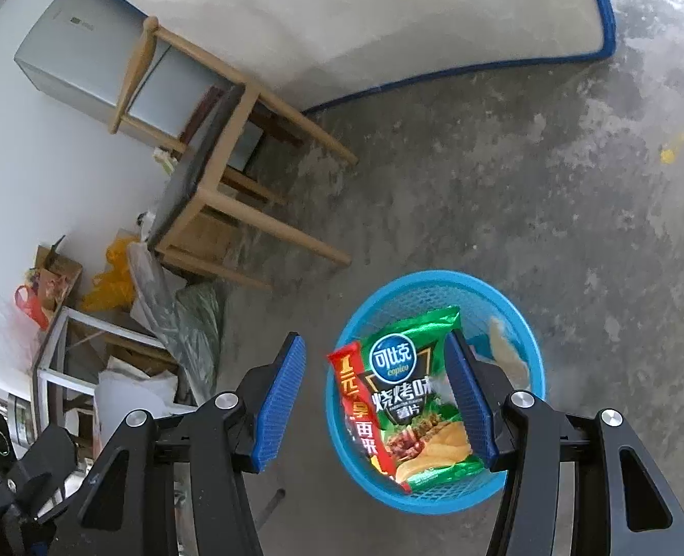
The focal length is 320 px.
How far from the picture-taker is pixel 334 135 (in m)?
1.016

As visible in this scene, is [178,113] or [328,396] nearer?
[328,396]

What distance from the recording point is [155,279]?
3.988ft

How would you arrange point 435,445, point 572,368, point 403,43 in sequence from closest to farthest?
point 435,445 < point 572,368 < point 403,43

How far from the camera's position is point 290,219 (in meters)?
1.036

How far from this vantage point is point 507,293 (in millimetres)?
451

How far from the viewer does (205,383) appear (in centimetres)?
109.0

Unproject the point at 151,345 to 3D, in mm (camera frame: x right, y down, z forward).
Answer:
(-950, 339, 1339)

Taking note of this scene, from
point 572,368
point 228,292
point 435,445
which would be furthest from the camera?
point 228,292

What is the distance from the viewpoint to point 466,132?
60.2cm

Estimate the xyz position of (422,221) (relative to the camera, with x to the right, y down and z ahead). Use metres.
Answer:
(0.164, -0.115, 0.626)

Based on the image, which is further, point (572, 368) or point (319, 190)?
point (319, 190)

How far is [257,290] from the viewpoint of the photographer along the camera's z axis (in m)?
1.053

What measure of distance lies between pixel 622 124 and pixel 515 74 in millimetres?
300

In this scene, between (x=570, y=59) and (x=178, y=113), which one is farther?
(x=178, y=113)

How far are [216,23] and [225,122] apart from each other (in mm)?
717

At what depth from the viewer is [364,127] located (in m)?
0.901

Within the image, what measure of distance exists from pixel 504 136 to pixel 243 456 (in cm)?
66.3

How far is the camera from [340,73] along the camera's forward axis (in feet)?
2.938

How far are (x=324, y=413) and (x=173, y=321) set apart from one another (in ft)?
2.554

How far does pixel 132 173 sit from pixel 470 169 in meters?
1.988

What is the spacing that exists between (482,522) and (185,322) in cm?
113.8

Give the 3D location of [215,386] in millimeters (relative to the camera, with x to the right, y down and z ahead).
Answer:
(-492, 416, 1100)
